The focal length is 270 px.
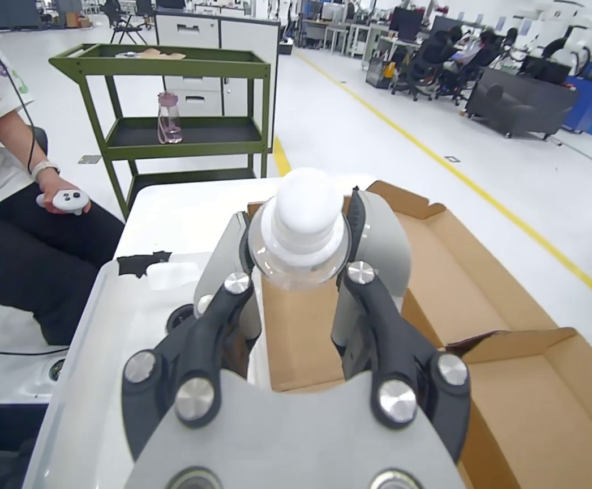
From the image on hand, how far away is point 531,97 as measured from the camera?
213.9 cm

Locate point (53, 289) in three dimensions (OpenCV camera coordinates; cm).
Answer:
(-50.9, 9.5, 58.1)

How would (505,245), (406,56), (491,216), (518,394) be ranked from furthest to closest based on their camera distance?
1. (406,56)
2. (491,216)
3. (505,245)
4. (518,394)

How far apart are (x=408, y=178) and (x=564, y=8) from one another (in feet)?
7.271

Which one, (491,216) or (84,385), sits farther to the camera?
(491,216)

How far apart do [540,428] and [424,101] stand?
3.772 metres

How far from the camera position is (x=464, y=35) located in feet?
9.396

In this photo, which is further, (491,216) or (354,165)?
(354,165)

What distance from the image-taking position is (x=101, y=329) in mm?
342

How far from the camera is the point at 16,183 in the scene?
0.613 metres

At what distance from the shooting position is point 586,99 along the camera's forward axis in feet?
7.956

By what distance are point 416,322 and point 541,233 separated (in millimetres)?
1688

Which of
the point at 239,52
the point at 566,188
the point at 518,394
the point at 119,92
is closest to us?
the point at 518,394

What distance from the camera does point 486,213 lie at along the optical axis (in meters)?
1.566

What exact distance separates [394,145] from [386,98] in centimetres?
136.8

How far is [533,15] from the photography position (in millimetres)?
2141

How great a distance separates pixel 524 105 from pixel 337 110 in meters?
1.799

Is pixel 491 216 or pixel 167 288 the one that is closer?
pixel 167 288

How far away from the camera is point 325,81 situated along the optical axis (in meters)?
3.401

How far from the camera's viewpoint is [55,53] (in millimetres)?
3178

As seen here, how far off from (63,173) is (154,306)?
1.710 metres

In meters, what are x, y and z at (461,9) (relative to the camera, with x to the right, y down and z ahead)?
(3.055, -4.313, 4.177)

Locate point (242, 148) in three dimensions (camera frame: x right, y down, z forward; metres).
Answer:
(-0.232, -0.408, 1.128)
